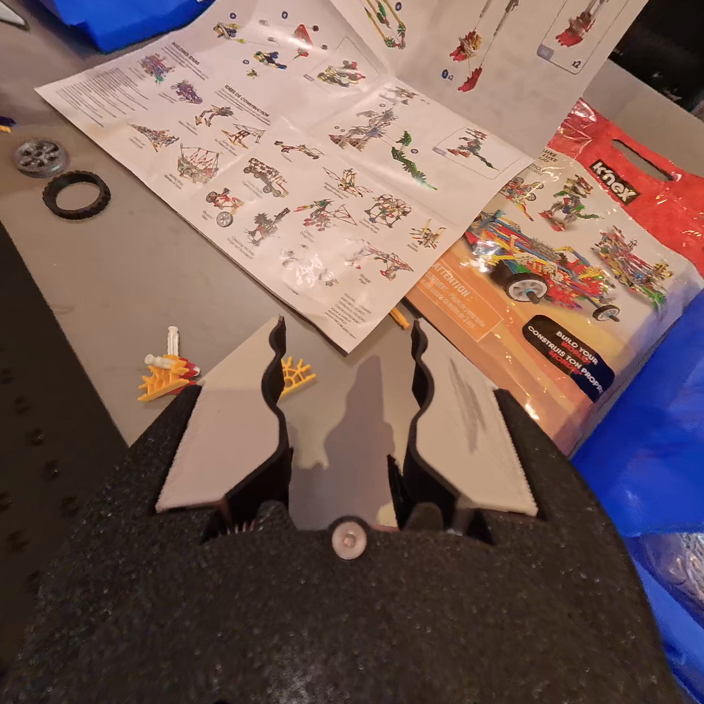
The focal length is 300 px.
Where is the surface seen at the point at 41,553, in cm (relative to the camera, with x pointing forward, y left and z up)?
(14.2, 15.0, -9.7)

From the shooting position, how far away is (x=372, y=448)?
0.19 m

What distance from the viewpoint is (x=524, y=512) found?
0.198 ft

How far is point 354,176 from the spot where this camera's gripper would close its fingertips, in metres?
0.17

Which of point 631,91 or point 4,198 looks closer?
point 4,198

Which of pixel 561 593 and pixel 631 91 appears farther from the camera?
pixel 631 91

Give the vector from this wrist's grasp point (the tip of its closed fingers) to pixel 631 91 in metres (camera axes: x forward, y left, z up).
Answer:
(0.212, -0.344, 0.306)

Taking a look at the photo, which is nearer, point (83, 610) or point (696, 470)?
point (83, 610)

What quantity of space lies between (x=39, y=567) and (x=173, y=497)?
155mm

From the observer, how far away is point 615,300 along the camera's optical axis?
9.56 inches

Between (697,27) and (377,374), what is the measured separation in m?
1.37

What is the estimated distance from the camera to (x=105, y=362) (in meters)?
0.20

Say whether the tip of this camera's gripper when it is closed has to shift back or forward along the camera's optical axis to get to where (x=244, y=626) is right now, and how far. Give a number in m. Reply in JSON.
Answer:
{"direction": "back", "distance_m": 0.111}

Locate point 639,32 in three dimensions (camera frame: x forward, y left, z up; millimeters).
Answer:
(856, -832, 926)

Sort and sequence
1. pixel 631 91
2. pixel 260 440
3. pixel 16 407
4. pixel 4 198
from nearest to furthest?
pixel 260 440 < pixel 16 407 < pixel 4 198 < pixel 631 91

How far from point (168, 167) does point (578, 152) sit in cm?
39.2

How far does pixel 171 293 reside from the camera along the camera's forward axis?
0.22 metres

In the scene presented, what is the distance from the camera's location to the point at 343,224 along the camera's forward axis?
0.24m

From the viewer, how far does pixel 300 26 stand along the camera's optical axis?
315mm

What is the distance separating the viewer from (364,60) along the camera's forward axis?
31.8 centimetres

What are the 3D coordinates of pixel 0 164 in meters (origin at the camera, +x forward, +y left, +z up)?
(0.242, 0.288, 0.153)

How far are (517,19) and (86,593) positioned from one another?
0.43 m

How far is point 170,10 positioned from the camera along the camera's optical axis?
12.20 inches

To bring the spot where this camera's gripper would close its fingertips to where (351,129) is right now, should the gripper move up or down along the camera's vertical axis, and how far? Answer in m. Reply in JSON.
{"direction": "up", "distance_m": 0.202}

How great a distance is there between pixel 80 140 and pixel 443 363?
14.36 inches

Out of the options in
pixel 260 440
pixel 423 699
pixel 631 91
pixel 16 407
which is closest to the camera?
pixel 423 699

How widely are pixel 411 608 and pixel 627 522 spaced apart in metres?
0.13
